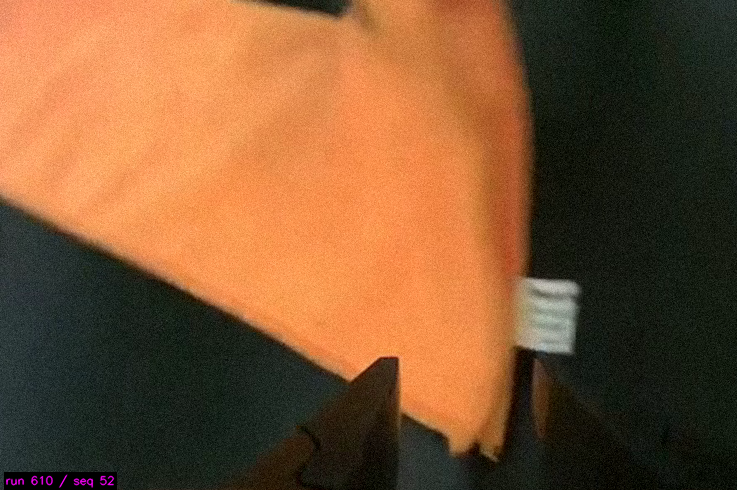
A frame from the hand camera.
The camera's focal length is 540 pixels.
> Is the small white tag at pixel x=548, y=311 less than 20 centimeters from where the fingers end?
yep
